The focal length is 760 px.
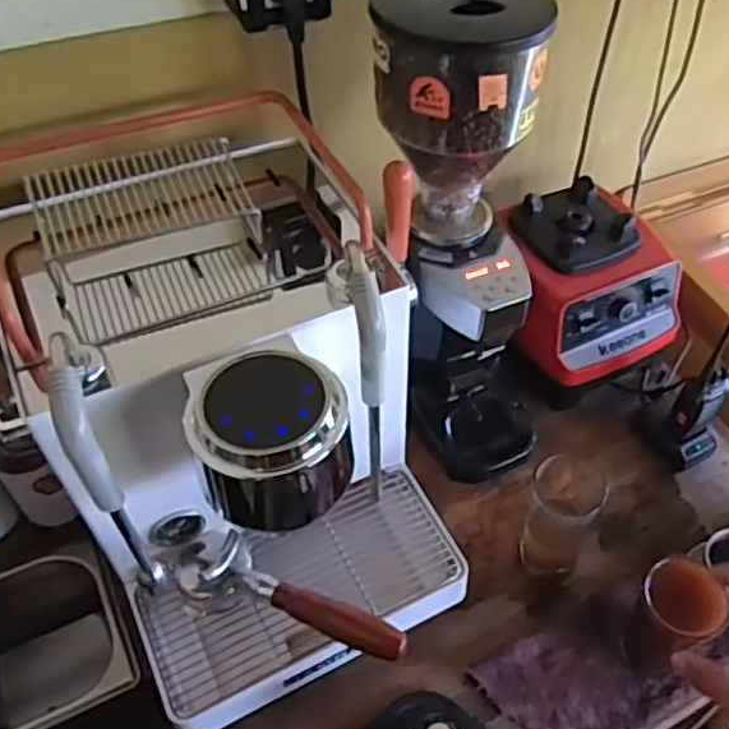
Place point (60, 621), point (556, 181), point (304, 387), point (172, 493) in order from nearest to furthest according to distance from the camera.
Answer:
point (304, 387) < point (172, 493) < point (60, 621) < point (556, 181)

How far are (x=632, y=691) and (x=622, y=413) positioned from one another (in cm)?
33.8

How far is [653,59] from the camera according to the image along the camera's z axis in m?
0.919

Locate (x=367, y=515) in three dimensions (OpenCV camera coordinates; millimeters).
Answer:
(5, 150, 756)

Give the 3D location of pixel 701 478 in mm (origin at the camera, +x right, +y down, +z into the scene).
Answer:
(385, 130, 826)

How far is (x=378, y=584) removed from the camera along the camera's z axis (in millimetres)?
725

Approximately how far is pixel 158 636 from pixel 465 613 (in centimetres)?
28.7

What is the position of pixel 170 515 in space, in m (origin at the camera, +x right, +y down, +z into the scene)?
(-0.164, 0.130, 0.671)

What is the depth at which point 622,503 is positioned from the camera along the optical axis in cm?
81.8

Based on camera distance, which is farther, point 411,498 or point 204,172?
point 411,498

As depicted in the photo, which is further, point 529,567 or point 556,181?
point 556,181

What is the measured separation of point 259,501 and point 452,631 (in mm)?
289

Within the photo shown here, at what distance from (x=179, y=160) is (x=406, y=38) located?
22.0 cm

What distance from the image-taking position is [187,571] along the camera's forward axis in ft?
2.279

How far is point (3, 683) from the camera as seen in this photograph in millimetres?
792

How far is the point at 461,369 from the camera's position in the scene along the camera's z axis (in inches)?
33.06

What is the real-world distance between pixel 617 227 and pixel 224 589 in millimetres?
570

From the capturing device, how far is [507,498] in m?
0.842

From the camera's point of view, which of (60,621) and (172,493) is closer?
(172,493)

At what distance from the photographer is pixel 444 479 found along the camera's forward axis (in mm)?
862

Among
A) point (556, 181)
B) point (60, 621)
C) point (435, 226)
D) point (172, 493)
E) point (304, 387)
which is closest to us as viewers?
point (304, 387)

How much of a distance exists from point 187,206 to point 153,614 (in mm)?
368

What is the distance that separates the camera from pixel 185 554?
2.293 ft
